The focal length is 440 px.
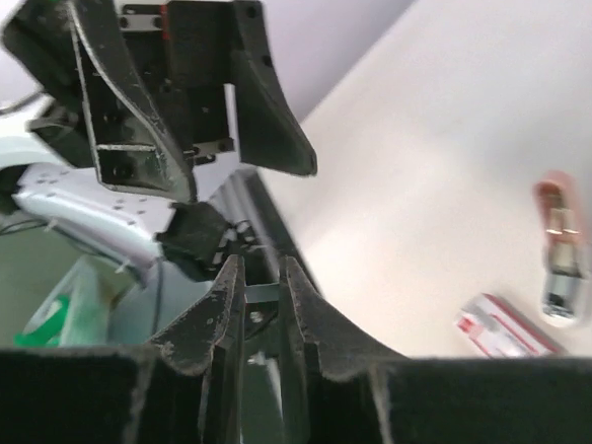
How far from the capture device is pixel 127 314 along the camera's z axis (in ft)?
2.823

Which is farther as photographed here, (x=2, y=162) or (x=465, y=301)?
(x=2, y=162)

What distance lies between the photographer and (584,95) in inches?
16.00

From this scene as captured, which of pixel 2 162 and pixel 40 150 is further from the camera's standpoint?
pixel 2 162

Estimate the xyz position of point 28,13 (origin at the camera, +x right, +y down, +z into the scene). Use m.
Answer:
(-0.166, -0.129, 0.255)

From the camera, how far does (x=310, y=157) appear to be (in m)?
0.228

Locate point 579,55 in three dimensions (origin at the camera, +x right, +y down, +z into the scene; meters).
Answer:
(0.274, -0.162, 0.433)

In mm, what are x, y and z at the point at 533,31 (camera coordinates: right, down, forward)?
(263, -211, 493)

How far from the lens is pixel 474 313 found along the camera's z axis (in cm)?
35.2

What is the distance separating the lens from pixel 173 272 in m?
0.811

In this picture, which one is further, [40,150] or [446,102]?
[446,102]

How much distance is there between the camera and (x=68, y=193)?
514 millimetres

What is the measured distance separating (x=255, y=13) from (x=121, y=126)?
0.357 ft

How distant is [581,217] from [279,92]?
0.778 ft

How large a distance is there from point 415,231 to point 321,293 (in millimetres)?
128

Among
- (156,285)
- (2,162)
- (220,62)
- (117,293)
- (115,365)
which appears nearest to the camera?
(115,365)

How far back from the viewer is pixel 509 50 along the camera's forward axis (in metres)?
0.506

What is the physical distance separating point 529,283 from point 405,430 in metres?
0.367

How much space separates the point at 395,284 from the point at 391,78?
341 millimetres

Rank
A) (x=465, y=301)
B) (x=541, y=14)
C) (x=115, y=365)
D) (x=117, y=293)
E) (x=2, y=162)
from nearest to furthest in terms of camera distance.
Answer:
1. (x=115, y=365)
2. (x=465, y=301)
3. (x=2, y=162)
4. (x=541, y=14)
5. (x=117, y=293)

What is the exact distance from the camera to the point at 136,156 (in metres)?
0.232

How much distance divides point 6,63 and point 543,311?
76.7 cm

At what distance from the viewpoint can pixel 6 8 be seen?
0.601 m
